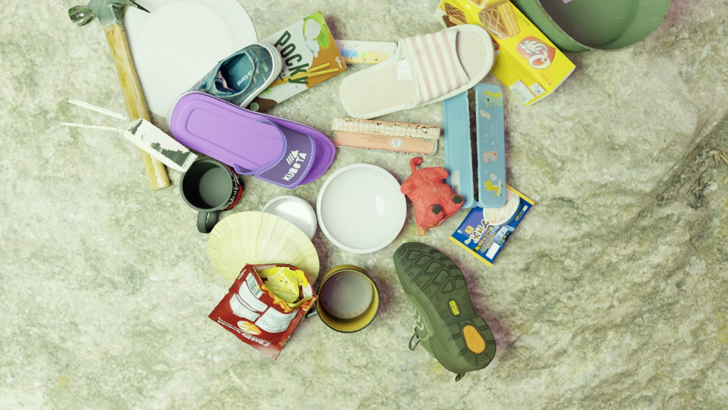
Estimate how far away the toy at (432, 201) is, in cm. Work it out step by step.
Edge pixels: (409, 160), (445, 220)
Physical size ≈ 11.7 cm
Size in the image = √((445 - 409)² + (220 - 160)²) = 70 px
Focal length ≈ 520 px
Depth = focal length × physical size / size in the image = 520 × 11.7 / 70 = 86.9 cm
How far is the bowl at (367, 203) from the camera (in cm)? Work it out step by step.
Edge pixels: (316, 207), (407, 207)
Physical size ≈ 15.4 cm
Size in the image = 407 - 316 = 91 px
Depth = focal length × physical size / size in the image = 520 × 15.4 / 91 = 88.0 cm
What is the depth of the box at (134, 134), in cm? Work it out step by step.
Edge pixels: (68, 102), (197, 155)
Physical size ≈ 20.7 cm
Size in the image = √((197 - 68)² + (155 - 102)²) = 139 px
Depth = focal length × physical size / size in the image = 520 × 20.7 / 139 = 77.4 cm
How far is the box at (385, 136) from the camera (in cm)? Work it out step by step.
Edge pixels: (331, 131), (437, 141)
Physical size ≈ 18.0 cm
Size in the image = √((437 - 331)² + (141 - 131)²) = 106 px
Depth = focal length × physical size / size in the image = 520 × 18.0 / 106 = 88.3 cm
